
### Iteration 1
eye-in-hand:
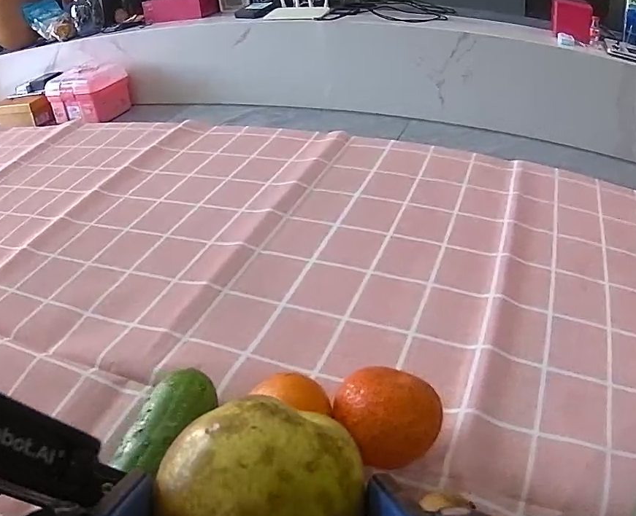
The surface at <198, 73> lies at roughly 1.818 m from the camera.

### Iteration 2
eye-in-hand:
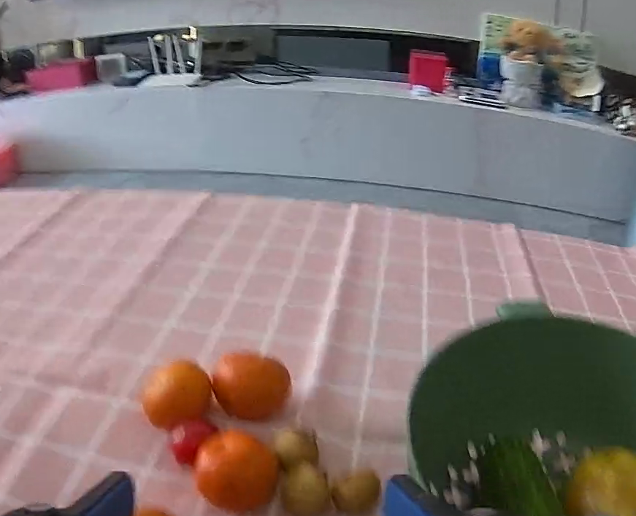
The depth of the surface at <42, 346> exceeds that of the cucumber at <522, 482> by 0.150 m.
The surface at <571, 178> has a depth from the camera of 1.632 m.
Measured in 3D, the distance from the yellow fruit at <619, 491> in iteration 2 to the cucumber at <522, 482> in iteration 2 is 0.048 m.
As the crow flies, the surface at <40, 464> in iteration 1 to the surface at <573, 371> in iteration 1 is 0.254 m.
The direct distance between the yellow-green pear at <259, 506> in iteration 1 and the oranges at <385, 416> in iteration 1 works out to 0.110 m.
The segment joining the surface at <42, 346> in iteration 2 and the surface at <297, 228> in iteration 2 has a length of 0.273 m.
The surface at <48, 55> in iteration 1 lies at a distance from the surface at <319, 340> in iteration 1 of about 2.218 m.
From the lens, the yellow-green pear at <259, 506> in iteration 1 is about 0.103 m away.
